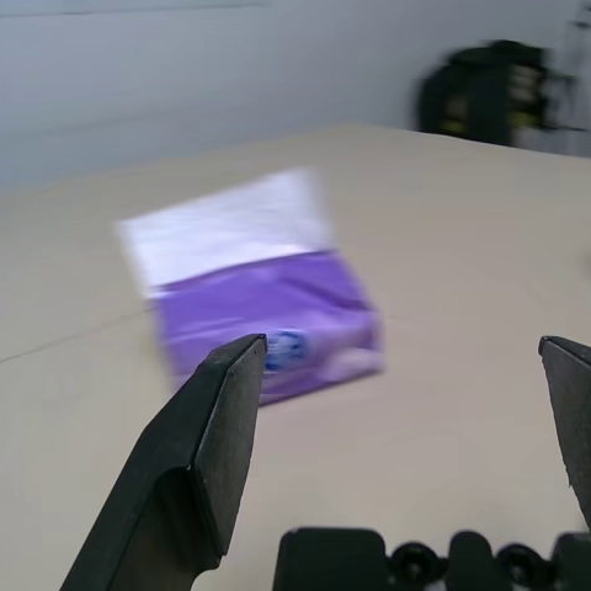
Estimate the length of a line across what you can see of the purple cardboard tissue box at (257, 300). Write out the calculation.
Physical size ≈ 12.6 cm
Edge pixels: (224, 192), (287, 396)
Size in the image = sqrt((287 - 224)^2 + (396 - 192)^2) = 214 px
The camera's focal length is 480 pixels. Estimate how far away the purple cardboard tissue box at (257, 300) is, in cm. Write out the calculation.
Distance = focal length * physical size / size in the image = 480 * 12.6 / 214 = 28.3 cm
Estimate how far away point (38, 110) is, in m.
1.121
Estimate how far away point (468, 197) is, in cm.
59.5
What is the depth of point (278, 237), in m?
0.291
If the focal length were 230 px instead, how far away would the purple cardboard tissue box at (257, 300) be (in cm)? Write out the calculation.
Distance = focal length * physical size / size in the image = 230 * 12.6 / 214 = 13.5 cm
